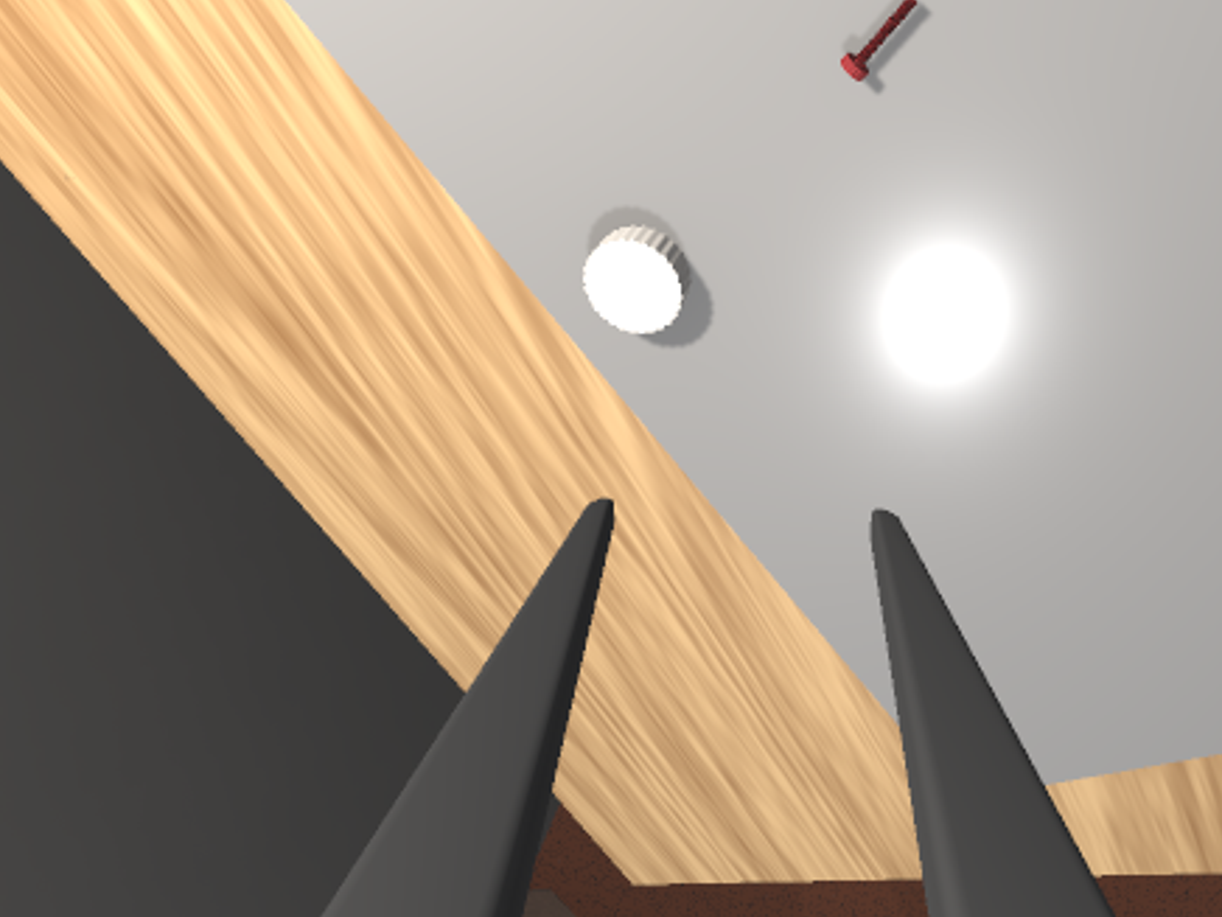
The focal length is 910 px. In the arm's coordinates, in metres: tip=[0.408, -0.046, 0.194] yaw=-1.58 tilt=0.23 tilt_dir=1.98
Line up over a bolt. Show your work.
Bolt: pixel (875, 43)
Where the gripper would land: (902, 71)
Offset right in the image ≈ -0.009 m
Offset up in the image ≈ 0.009 m
Image right, in the arm's axes = (cos(yaw), sin(yaw)) = (cos(-1.58), sin(-1.58)) = (-0.009, -1.000)
Image up, in the arm's axes = (-sin(yaw), cos(yaw)) = (1.000, -0.009)
Move = offset right · image right + offset up · image up = -0.009 · (-0.009, -1.000) + 0.009 · (1.000, -0.009) = (0.009, 0.009) m
New position = tip + move = (0.408, -0.046) + (0.009, 0.009) = (0.417, -0.037) m
Distance to move = √(0.009² + 0.009²) = 0.013 m
Already lined up (within 0.02 m)? 0.013 < 0.02, so yes
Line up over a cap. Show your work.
Cap: pixel (637, 279)
Where the gripper would land: (902, 71)
Offset right in the image ≈ -0.090 m
Offset up in the image ≈ -0.082 m
Image right, in the arm's axes = (cos(yaw), sin(yaw)) = (cos(-1.58), sin(-1.58)) = (-0.009, -1.000)
Image up, in the arm's axes = (-sin(yaw), cos(yaw)) = (1.000, -0.009)
Move = offset right · image right + offset up · image up = -0.090 · (-0.009, -1.000) + (-0.082) · (1.000, -0.009) = (-0.081, 0.091) m
New position = tip + move = (0.408, -0.046) + (-0.081, 0.091) = (0.327, 0.045) m
Distance to move = √((-0.081)² + 0.091²) = 0.122 m
Already lined up (within 0.02 m)? 0.122 ≥ 0.02, so no
